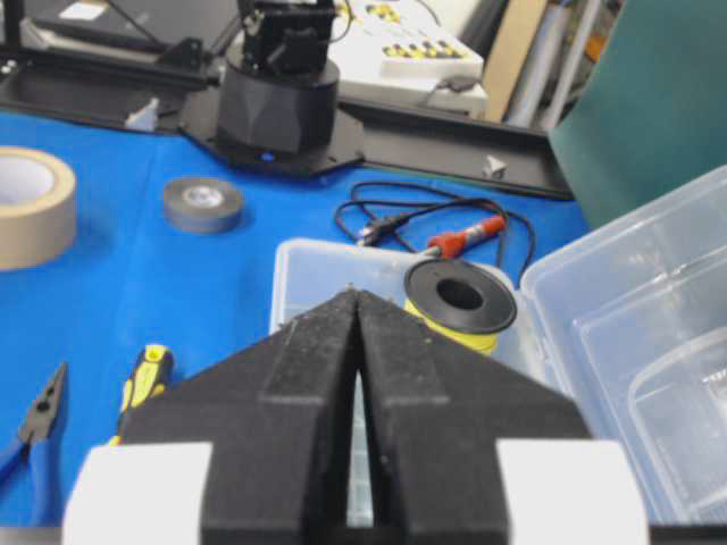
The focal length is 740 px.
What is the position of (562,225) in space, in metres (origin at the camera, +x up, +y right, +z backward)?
(0.060, 0.212, -0.770)

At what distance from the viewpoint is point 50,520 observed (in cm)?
39.0

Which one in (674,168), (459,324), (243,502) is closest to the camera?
(243,502)

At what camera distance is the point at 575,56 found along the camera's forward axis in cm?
227.6

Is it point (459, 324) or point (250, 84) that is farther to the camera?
point (250, 84)

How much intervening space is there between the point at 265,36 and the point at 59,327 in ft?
1.09

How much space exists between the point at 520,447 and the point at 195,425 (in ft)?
0.13

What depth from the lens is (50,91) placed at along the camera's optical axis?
0.80 metres

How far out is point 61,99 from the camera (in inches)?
31.14

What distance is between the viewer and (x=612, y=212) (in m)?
0.74

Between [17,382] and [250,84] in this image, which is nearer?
[17,382]

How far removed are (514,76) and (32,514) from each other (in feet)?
7.50

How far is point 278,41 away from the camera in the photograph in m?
0.69

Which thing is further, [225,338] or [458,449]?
[225,338]

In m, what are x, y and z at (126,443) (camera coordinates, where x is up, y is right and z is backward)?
(-0.019, -0.027, -0.086)

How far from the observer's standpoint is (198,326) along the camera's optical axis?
53.9cm

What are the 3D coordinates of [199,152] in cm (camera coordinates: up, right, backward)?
(13.2, -16.2, -74.7)

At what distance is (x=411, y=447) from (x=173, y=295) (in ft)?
1.65

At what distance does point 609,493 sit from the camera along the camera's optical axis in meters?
0.08

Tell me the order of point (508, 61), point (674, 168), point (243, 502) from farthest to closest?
point (508, 61) > point (674, 168) > point (243, 502)

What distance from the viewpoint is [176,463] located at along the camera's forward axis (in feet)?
0.27

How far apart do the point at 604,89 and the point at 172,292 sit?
508 millimetres

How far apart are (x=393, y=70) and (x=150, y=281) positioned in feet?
2.26
